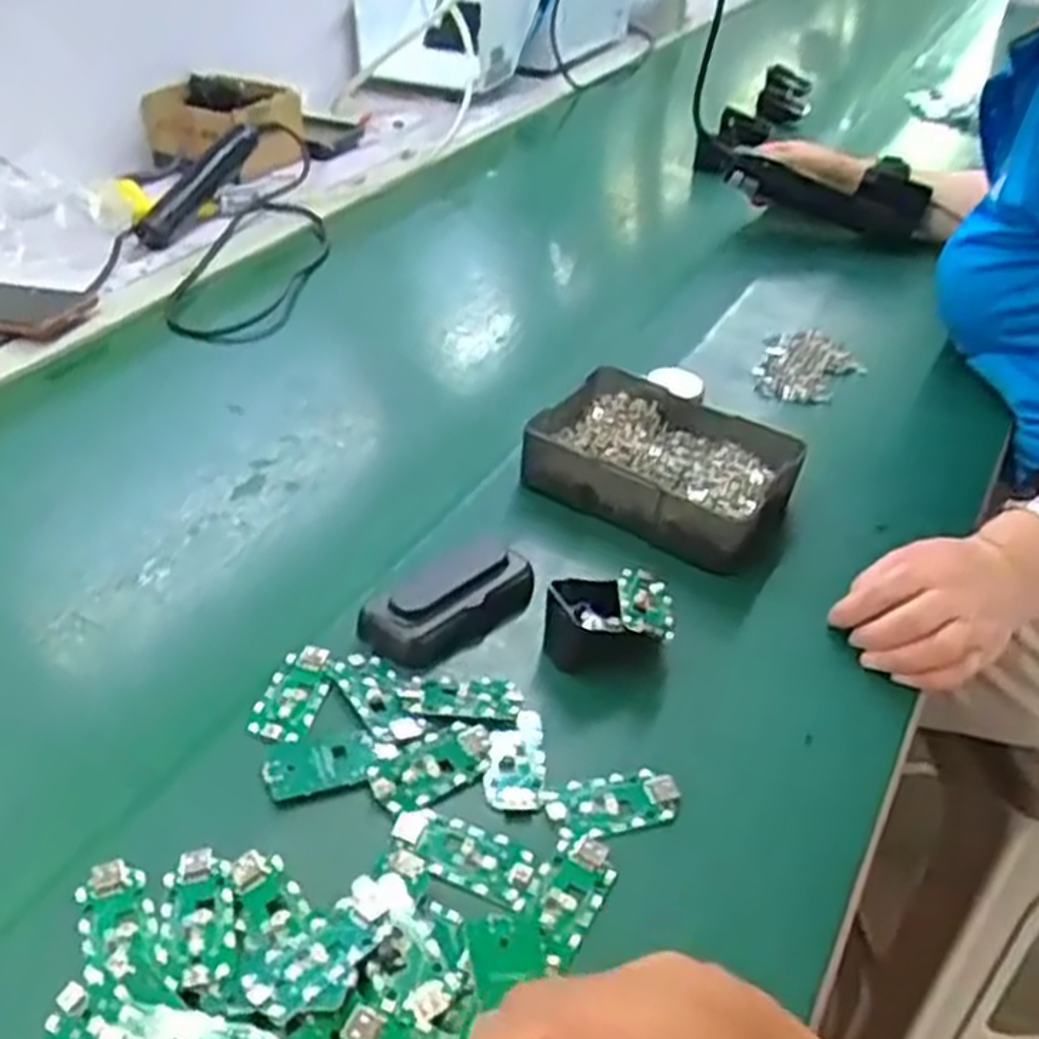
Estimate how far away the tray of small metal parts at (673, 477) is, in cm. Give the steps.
Endpoints: (531, 418), (782, 517)
Real span ~ 18.2 cm
Span in pixels = sqrt((782 - 531)**2 + (517 - 418)**2) = 270 px
Focal length ~ 1020 px
Depth = focal length * real span / span in pixels = 1020 * 18.2 / 270 = 68.8 cm
